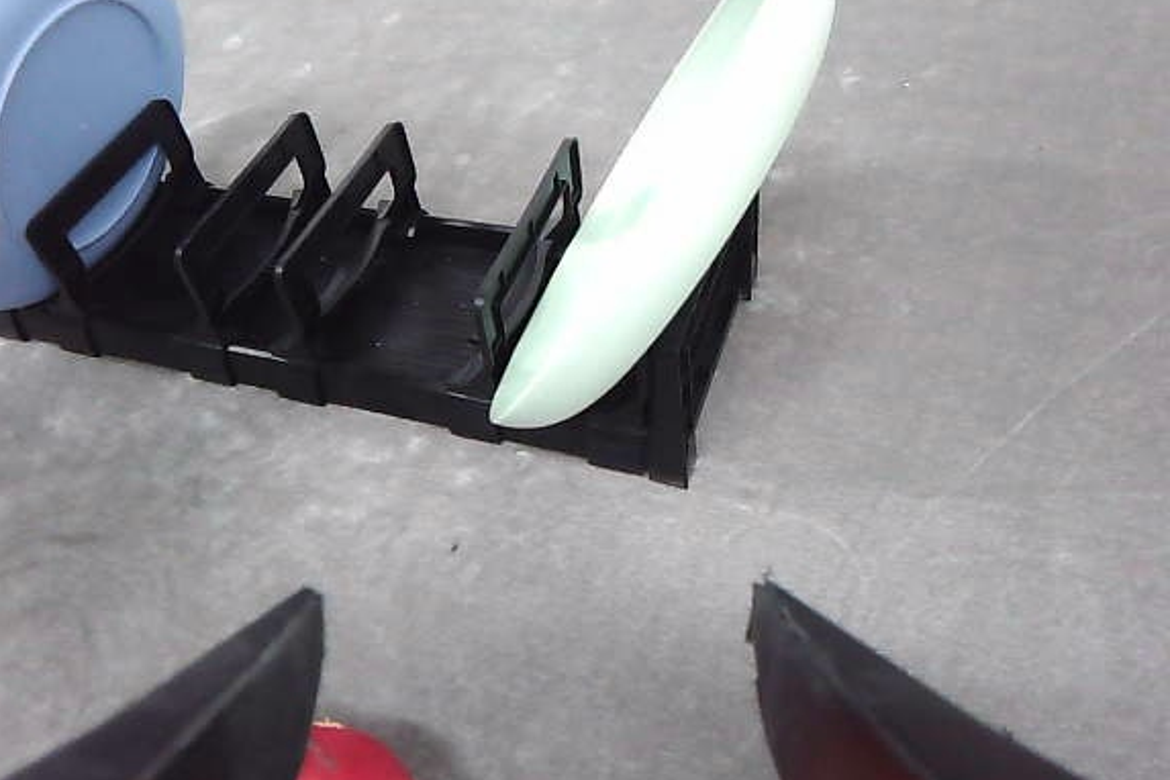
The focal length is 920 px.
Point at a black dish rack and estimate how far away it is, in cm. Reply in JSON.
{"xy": [315, 297], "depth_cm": 38.9}
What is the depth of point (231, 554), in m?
0.370
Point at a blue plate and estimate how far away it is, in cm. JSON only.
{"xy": [23, 29], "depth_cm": 36.2}
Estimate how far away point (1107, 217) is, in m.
0.414
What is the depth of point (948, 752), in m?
0.082
